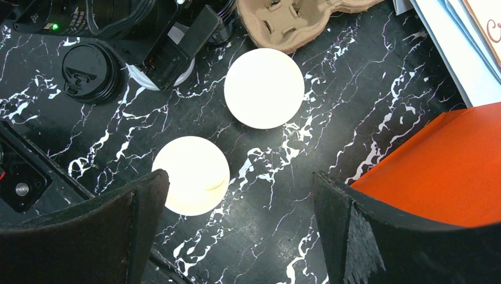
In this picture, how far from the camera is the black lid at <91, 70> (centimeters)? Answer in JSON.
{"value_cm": 36.3}
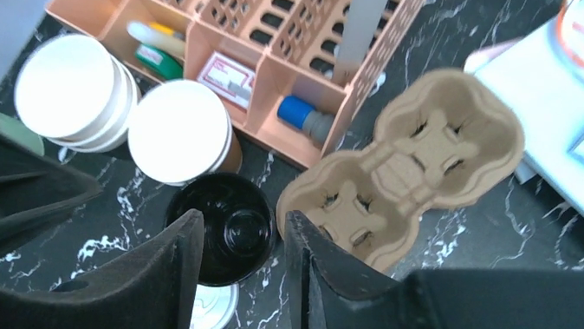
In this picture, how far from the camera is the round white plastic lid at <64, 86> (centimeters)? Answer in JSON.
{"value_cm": 29.5}
